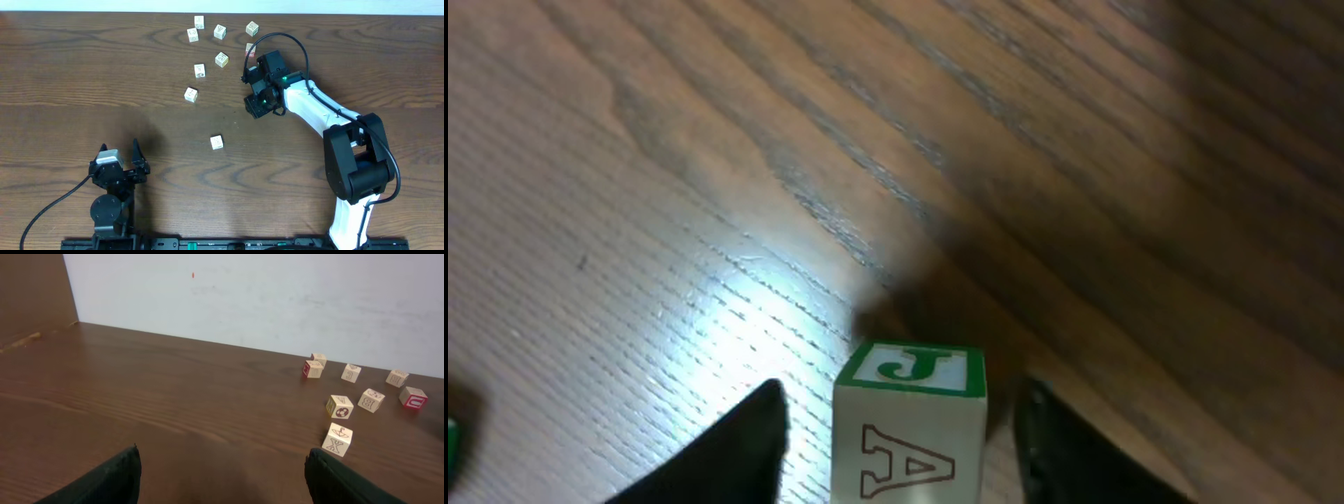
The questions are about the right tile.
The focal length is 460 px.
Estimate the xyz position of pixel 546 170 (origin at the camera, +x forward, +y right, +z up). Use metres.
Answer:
(0.123, -0.095, 0.022)

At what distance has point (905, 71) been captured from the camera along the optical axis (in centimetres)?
10.8

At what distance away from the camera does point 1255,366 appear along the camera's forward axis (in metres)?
0.106

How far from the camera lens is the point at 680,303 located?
123 millimetres

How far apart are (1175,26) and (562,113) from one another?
0.504ft

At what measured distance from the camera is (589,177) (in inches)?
4.81

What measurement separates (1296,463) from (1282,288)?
0.043 metres

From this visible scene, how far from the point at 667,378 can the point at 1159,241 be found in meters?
0.132

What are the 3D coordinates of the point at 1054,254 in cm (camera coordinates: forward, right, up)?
(10.9, 3.9, -0.1)

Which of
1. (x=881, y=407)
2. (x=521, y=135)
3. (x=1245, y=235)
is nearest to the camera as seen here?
(x=881, y=407)

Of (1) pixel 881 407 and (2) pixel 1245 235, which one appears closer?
(1) pixel 881 407

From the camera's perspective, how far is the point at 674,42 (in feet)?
0.376

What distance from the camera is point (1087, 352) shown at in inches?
4.34

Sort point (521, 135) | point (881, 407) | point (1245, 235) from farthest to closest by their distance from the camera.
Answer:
point (521, 135)
point (1245, 235)
point (881, 407)

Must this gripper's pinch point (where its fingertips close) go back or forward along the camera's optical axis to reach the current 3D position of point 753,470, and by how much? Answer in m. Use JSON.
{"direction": "back", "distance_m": 0.020}

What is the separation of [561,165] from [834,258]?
8.0cm

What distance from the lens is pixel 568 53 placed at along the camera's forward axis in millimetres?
119

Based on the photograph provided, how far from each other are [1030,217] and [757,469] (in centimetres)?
7.9

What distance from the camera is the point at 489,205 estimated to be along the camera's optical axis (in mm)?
127

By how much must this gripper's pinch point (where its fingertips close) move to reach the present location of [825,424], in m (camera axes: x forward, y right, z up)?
(0.026, -0.018, -0.012)

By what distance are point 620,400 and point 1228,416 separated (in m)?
0.159

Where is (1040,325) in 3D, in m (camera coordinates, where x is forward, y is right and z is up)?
(0.111, 0.036, -0.018)

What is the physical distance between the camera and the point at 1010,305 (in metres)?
0.111

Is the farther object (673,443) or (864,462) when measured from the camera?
(673,443)

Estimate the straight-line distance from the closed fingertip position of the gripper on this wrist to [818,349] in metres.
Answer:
0.032

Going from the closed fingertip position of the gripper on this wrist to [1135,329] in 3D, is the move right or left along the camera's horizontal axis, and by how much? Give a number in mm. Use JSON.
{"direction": "right", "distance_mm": 59}
